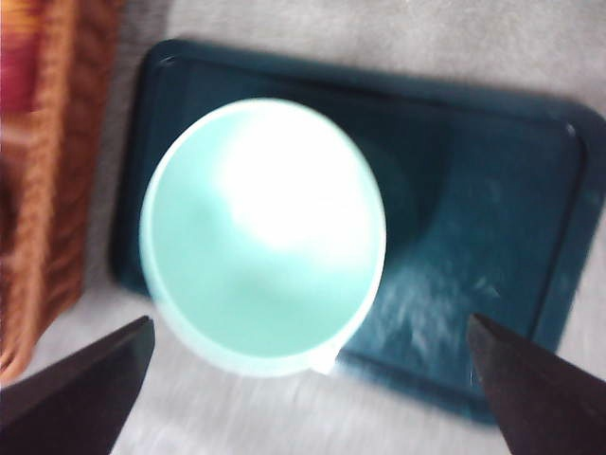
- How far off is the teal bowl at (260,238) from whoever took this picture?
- I'd estimate 0.249 meters.
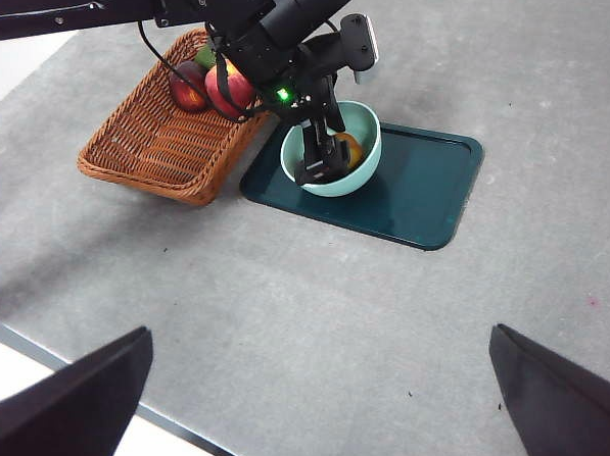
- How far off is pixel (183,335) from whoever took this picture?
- I'd estimate 0.481 meters.
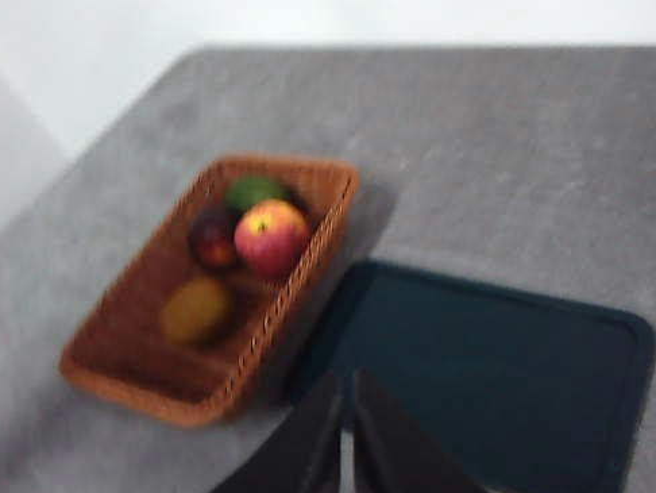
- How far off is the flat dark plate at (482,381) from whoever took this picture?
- I'd estimate 0.469 meters.
